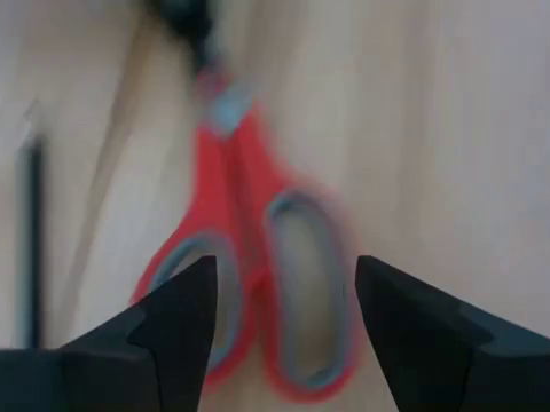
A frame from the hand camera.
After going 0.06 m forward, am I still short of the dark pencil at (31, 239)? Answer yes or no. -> no
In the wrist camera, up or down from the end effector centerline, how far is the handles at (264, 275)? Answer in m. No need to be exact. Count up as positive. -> -0.01
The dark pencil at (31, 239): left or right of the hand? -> left
